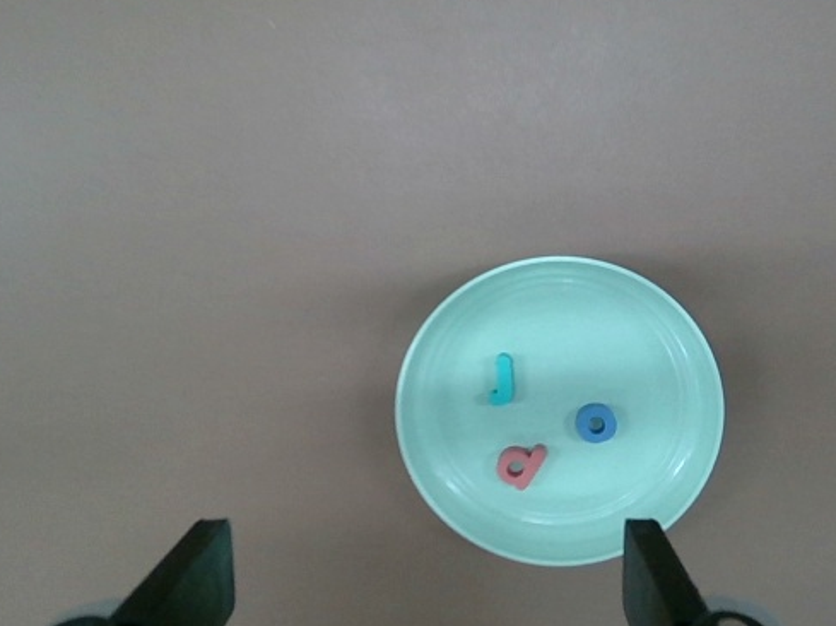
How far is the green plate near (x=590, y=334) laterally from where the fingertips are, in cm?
Right: 8.4 cm.
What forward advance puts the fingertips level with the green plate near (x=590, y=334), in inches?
About 9.8 in.
